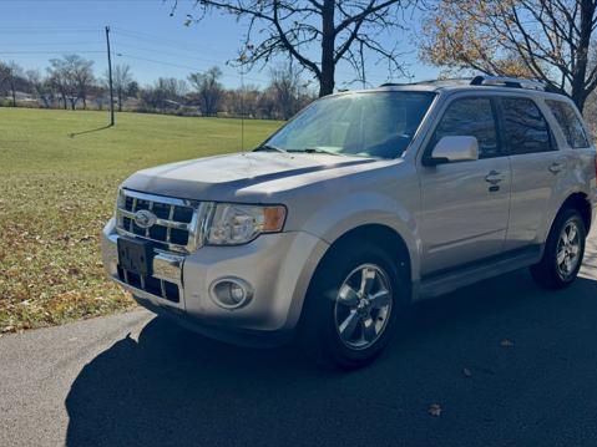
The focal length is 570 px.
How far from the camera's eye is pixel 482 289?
5.74 metres

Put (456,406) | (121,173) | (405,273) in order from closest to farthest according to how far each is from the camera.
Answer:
(456,406) < (405,273) < (121,173)

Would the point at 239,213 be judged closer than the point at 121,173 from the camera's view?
Yes

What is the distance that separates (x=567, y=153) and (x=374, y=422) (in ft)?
12.1

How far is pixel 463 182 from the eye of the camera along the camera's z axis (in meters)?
4.32

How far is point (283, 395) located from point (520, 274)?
12.8ft

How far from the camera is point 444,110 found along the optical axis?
14.2ft

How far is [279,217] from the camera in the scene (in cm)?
335

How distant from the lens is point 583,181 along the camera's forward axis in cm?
568

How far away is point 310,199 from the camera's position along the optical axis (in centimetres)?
345

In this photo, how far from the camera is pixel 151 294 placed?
3709 millimetres

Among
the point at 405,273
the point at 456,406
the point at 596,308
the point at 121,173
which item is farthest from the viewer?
the point at 121,173

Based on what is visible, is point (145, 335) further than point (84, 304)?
No

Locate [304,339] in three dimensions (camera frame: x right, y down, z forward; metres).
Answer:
(0.04, 0.72, 3.57)

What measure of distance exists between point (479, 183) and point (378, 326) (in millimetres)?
1461

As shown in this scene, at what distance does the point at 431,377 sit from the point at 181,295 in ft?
5.56

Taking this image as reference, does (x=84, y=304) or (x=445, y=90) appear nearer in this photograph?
(x=445, y=90)

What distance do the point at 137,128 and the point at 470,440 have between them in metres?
55.6

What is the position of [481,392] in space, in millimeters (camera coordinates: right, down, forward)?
(1143, 1058, 3495)

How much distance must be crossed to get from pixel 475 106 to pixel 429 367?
2.17 meters

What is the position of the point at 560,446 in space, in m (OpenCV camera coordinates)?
(1.37, 1.17, 2.90)

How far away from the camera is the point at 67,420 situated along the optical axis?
325 cm

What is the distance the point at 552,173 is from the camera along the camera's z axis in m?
5.22
